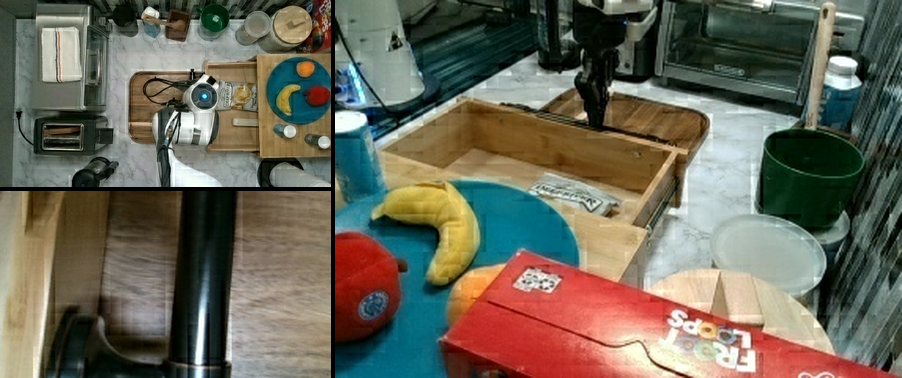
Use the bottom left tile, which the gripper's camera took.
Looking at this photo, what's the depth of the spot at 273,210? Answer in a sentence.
The spot at 273,210 appears at a camera distance of 22.4 cm.

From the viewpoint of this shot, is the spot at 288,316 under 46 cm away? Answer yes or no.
Yes

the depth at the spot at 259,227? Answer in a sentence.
Relative to the camera, the spot at 259,227 sits at a depth of 22.4 cm.

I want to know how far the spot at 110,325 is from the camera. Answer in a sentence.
The spot at 110,325 appears at a camera distance of 22.8 cm.

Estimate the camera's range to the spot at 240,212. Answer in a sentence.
The estimated depth of the spot at 240,212 from the camera is 22.5 cm.

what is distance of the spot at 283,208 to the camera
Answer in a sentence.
From the viewpoint of this photo, the spot at 283,208 is 22.4 cm away.

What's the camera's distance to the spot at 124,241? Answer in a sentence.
The camera's distance to the spot at 124,241 comes out to 22.9 cm.

